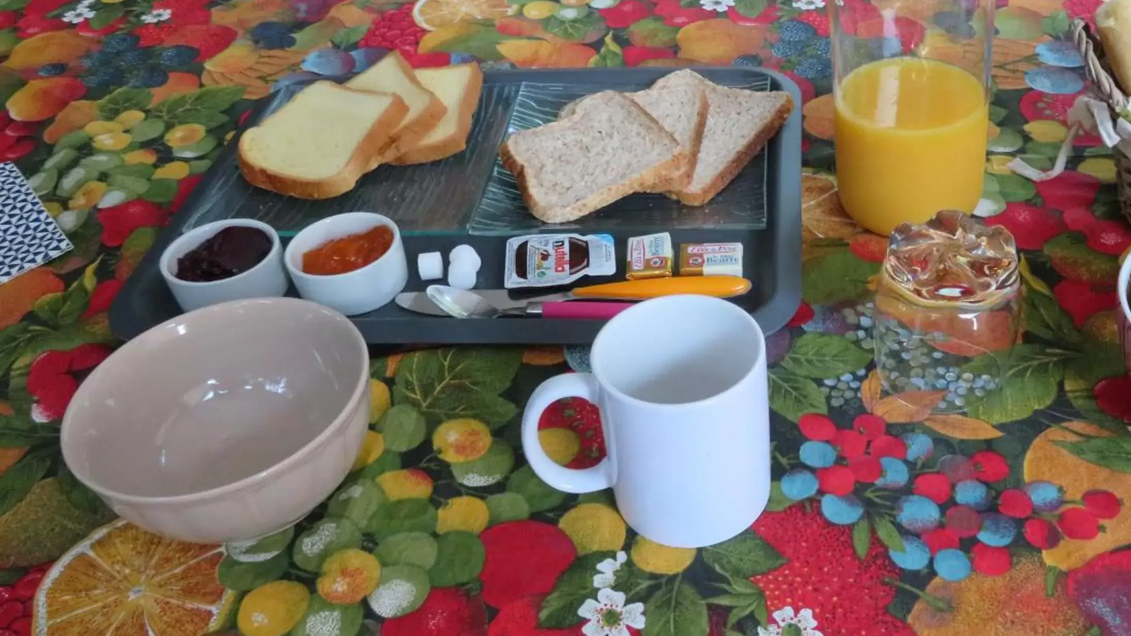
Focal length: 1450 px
Of the glass carafe at (x=912, y=13) and the beige bowl at (x=224, y=419), the lower depth value goes to the beige bowl.
As the crow flies, the glass carafe at (x=912, y=13) to point (x=23, y=356) is 20.9 in.
The z-distance from the camera to the gray serving tray at (x=503, y=215) is 33.1 in.
Of the white ceramic mug at (x=673, y=420) and point (x=23, y=356), the one sitting further away is point (x=23, y=356).
In this image, the depth of point (x=524, y=574) is roughly 25.2 in.
The distance separating the beige bowl at (x=224, y=419) and the gray serving tray at (x=503, y=215) is roughly 8.4 in.
Point (x=204, y=0) and point (x=780, y=251) differ in depth, and the closer of them is point (x=780, y=251).
